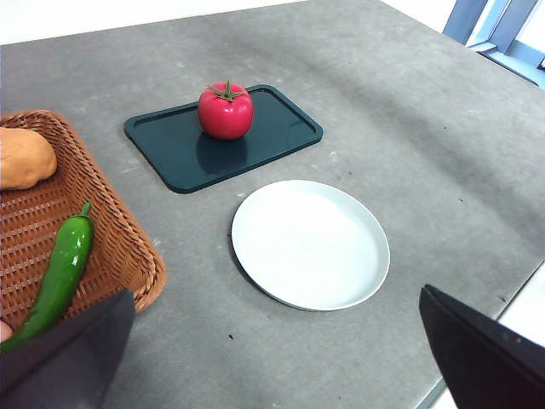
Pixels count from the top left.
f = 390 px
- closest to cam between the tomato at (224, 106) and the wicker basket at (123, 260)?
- the wicker basket
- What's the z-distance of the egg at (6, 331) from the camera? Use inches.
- around 11.9 in
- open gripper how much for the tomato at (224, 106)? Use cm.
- around 7.5 cm
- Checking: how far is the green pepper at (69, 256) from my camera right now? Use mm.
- around 357 mm
